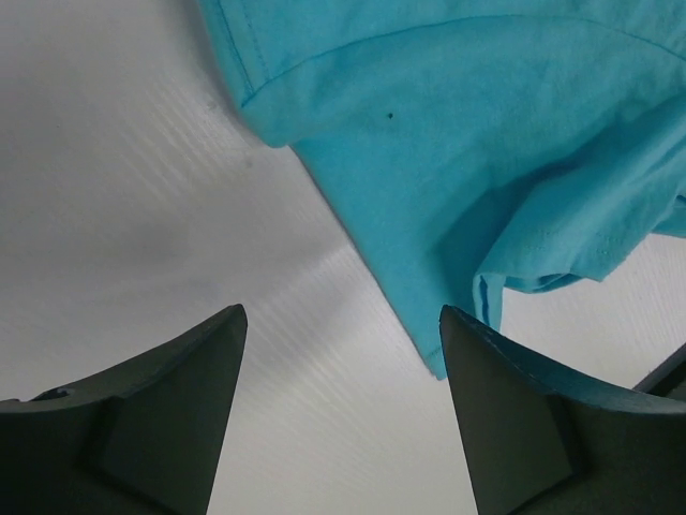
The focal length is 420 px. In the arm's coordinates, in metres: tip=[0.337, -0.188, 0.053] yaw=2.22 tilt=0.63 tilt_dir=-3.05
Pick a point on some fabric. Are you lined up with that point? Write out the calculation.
Fabric: pixel (491, 145)
Spot straight below the gripper: (305, 280)
Offset right in the picture ≈ 0.086 m
Offset up in the picture ≈ 0.057 m
Picture right, in the arm's axes = (cos(yaw), sin(yaw)) = (cos(2.22), sin(2.22)) = (-0.605, 0.797)
Picture up, in the arm's axes = (-sin(yaw), cos(yaw)) = (-0.797, -0.605)
Move = offset right × picture right + offset up × picture up = 0.086 × (-0.605, 0.797) + 0.057 × (-0.797, -0.605) = (-0.097, 0.034) m
New position = tip + move = (0.337, -0.188) + (-0.097, 0.034) = (0.240, -0.154) m
Length of the move = √((-0.097)² + 0.034²) = 0.103 m
Lined up (within 0.02 m)? 0.103 ≥ 0.02, so no
